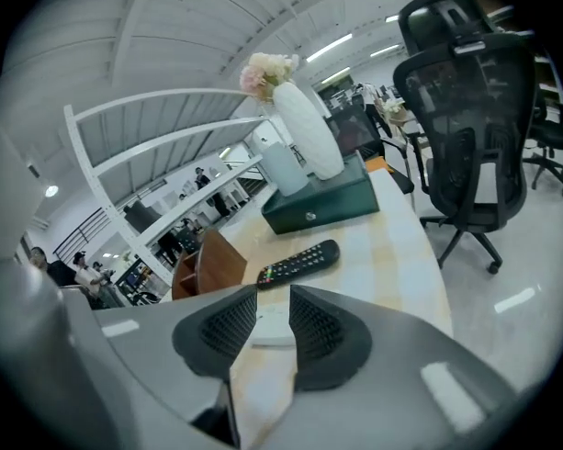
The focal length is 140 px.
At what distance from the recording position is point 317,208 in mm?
265

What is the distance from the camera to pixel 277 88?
0.194m

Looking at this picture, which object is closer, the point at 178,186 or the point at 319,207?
the point at 319,207

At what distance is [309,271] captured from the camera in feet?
0.655

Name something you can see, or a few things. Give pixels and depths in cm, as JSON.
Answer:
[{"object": "white remote", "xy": [275, 329], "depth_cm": 14.5}, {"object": "black remote", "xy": [299, 262], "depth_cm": 21.4}]

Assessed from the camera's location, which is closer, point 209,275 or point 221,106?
point 209,275

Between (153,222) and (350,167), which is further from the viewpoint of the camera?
(153,222)

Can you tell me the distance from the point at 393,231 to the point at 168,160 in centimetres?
141.7

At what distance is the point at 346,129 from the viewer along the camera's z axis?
919 millimetres

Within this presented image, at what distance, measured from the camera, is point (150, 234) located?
1.663 feet

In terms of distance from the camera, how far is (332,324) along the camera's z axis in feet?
0.212

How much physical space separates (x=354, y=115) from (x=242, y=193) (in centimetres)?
354.1

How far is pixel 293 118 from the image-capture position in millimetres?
225

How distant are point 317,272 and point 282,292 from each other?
6.4cm

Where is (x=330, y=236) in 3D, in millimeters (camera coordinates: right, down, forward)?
(89, 21, 249)

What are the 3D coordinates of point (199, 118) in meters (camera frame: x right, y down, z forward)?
(-0.973, -1.266, 1.244)

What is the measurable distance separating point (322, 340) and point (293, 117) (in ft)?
1.039

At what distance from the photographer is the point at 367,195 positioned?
211mm
